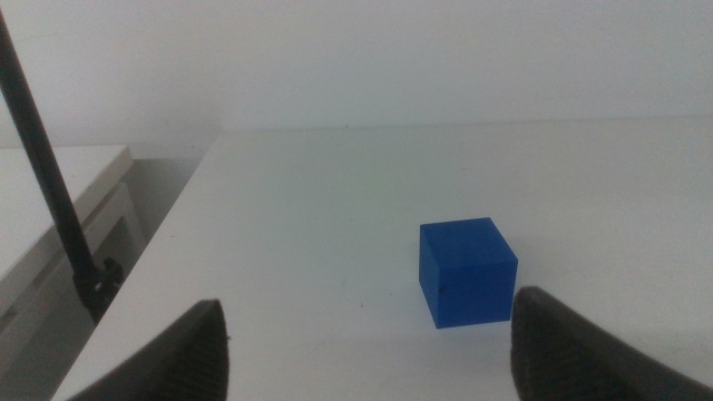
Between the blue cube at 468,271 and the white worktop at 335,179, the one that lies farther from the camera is the white worktop.
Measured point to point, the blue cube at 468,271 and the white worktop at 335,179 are 0.25m apart.
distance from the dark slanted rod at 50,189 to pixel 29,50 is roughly 0.28m
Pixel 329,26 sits 0.58m from the camera.
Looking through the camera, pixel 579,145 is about 0.57m away.
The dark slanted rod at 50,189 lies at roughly 0.44m from the camera.
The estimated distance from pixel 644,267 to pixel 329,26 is 0.41m.
